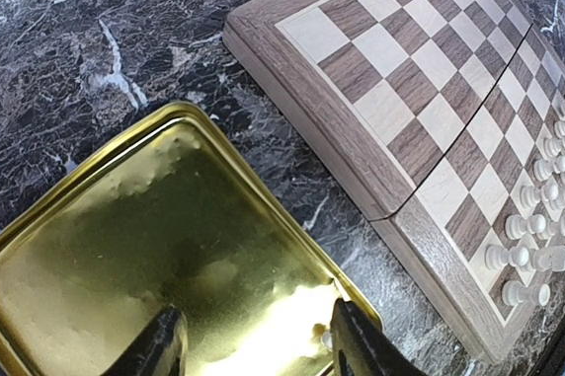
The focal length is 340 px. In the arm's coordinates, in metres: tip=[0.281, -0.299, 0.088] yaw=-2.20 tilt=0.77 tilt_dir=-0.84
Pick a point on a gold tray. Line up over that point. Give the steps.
Gold tray: at (164, 220)
Spot straight below the gripper: (230, 292)
Gap right in the picture ~ -0.034 m
Gap up in the picture ~ 0.036 m
Picture right, in the arm's axes = (cos(yaw), sin(yaw)) = (cos(-2.20), sin(-2.20)) = (-0.589, -0.808)
Picture up, in the arm's axes = (-sin(yaw), cos(yaw)) = (0.808, -0.589)
Move = gap right * picture right + gap up * picture up = -0.034 * (-0.589, -0.808) + 0.036 * (0.808, -0.589) = (0.049, 0.006) m
New position = tip + move = (0.281, -0.299) + (0.049, 0.006) = (0.330, -0.293) m
Length of the move = sqrt(0.049**2 + 0.006**2) = 0.049 m
Lined up before moving (within 0.02 m)? 0.049 >= 0.02, so no
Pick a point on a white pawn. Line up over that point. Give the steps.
White pawn: at (515, 292)
Spot straight below the gripper: (230, 292)
Gap right in the picture ~ 0.171 m
Gap up in the picture ~ -0.022 m
Picture right, in the arm's axes = (cos(yaw), sin(yaw)) = (cos(-2.20), sin(-2.20)) = (-0.589, -0.808)
Picture up, in the arm's axes = (-sin(yaw), cos(yaw)) = (0.808, -0.589)
Move = gap right * picture right + gap up * picture up = 0.171 * (-0.589, -0.808) + (-0.022) * (0.808, -0.589) = (-0.118, -0.125) m
New position = tip + move = (0.281, -0.299) + (-0.118, -0.125) = (0.163, -0.424) m
Length of the move = sqrt((-0.118)**2 + (-0.125)**2) = 0.172 m
Lined up before moving (within 0.02 m)? 0.172 >= 0.02, so no
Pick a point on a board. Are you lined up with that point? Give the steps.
Board: at (399, 55)
Spot straight below the gripper: (230, 292)
Gap right in the picture ~ 0.103 m
Gap up in the picture ~ 0.133 m
Picture right, in the arm's axes = (cos(yaw), sin(yaw)) = (cos(-2.20), sin(-2.20)) = (-0.589, -0.808)
Picture up, in the arm's axes = (-sin(yaw), cos(yaw)) = (0.808, -0.589)
Move = gap right * picture right + gap up * picture up = 0.103 * (-0.589, -0.808) + 0.133 * (0.808, -0.589) = (0.047, -0.162) m
New position = tip + move = (0.281, -0.299) + (0.047, -0.162) = (0.328, -0.461) m
Length of the move = sqrt(0.047**2 + (-0.162)**2) = 0.169 m
Lined up (within 0.02 m)? 0.169 >= 0.02, so no
